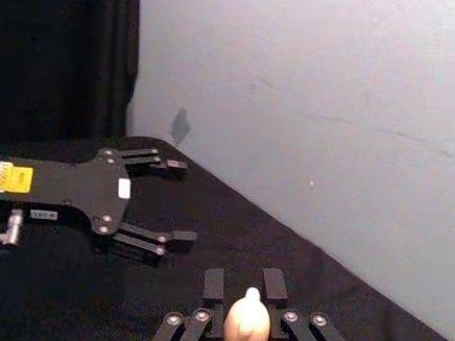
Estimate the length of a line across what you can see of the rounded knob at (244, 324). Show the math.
Physical size: about 1.6 cm
Opposite edges: (223, 324), (270, 324)
Apparent size = 270 - 223 = 47 px
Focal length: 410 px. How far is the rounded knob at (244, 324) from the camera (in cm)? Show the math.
Distance from the camera = focal length * physical size / apparent size = 410 * 1.6 / 47 = 14.0 cm
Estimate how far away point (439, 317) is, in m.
0.42
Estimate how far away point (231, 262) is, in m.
0.48
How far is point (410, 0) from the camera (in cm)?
41.2
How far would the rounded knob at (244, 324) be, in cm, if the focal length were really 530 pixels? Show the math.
Distance from the camera = focal length * physical size / apparent size = 530 * 1.6 / 47 = 18.0 cm
